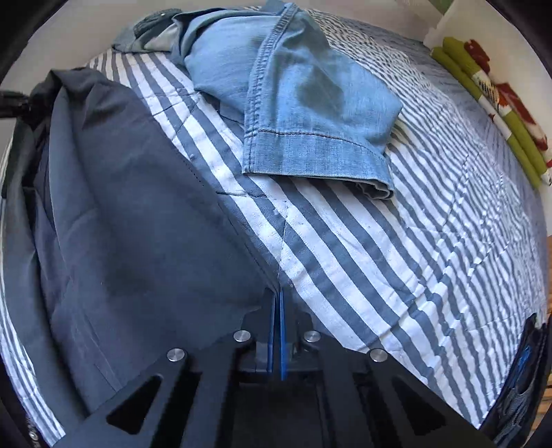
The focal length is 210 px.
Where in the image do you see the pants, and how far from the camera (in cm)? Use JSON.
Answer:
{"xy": [131, 206], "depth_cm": 13.1}

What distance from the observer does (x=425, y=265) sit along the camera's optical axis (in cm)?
15.3

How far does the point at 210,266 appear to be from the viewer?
0.129 metres

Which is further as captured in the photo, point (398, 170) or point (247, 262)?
point (398, 170)

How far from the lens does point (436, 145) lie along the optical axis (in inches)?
8.42

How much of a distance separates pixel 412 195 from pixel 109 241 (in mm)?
260

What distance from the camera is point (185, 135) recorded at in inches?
6.04

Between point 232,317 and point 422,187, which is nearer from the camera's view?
point 232,317

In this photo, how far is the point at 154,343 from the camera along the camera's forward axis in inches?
4.13

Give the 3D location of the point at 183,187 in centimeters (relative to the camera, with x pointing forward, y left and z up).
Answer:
(14.0, 6.7, 3.7)

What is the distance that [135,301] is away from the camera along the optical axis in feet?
0.368

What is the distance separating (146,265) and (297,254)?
0.102 m

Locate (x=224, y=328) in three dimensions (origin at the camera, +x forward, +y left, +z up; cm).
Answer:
(11.9, 3.2, -5.5)

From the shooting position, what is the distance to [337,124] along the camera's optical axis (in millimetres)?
147

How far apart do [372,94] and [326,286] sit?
0.192 m

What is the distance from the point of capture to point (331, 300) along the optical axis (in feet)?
0.435

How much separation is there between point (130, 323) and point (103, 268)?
4.3 centimetres
